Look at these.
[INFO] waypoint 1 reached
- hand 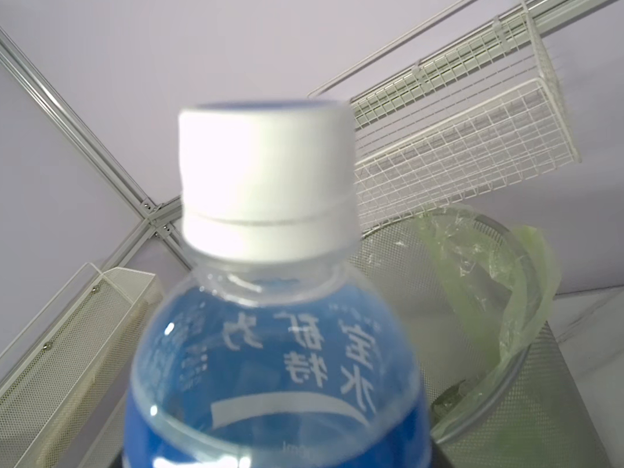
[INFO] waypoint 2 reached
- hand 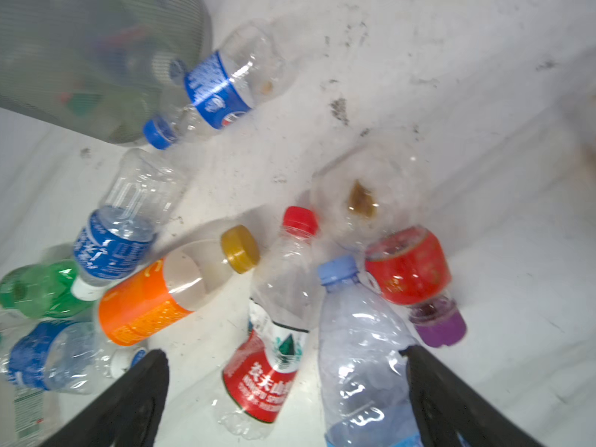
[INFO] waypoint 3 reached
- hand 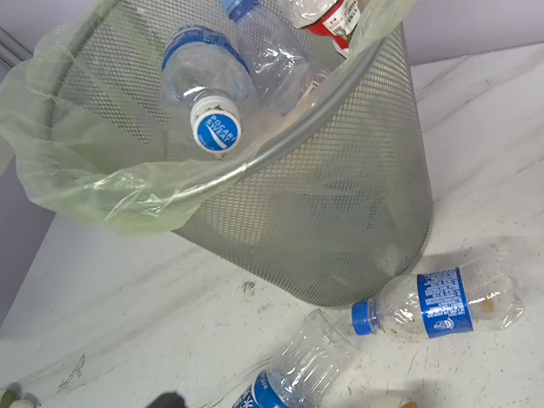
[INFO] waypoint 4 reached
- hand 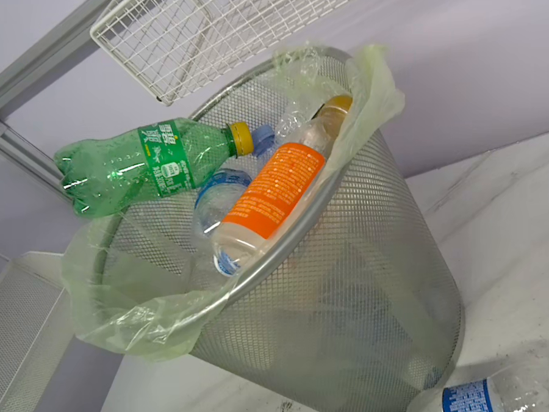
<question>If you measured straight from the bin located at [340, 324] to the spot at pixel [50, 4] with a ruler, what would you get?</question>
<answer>53cm</answer>
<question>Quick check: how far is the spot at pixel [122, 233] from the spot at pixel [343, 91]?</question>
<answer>23cm</answer>
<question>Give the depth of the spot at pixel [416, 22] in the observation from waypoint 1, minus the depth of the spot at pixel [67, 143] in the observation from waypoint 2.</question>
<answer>10cm</answer>
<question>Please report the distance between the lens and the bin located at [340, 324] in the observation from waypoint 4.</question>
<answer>29cm</answer>
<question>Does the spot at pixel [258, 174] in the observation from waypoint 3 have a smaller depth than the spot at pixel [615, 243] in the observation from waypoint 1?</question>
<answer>Yes</answer>
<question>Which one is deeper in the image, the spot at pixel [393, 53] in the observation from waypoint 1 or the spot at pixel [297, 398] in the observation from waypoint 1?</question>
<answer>The spot at pixel [393, 53] in the observation from waypoint 1</answer>
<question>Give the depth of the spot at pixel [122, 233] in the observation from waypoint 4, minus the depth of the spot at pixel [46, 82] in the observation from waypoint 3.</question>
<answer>9cm</answer>
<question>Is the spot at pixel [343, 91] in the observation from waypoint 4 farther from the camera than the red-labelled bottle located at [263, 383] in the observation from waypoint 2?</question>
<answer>Yes</answer>
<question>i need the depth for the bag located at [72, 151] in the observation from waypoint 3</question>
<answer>28cm</answer>
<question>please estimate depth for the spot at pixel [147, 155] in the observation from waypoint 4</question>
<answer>38cm</answer>
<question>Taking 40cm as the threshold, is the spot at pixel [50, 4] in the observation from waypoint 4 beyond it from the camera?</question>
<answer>Yes</answer>
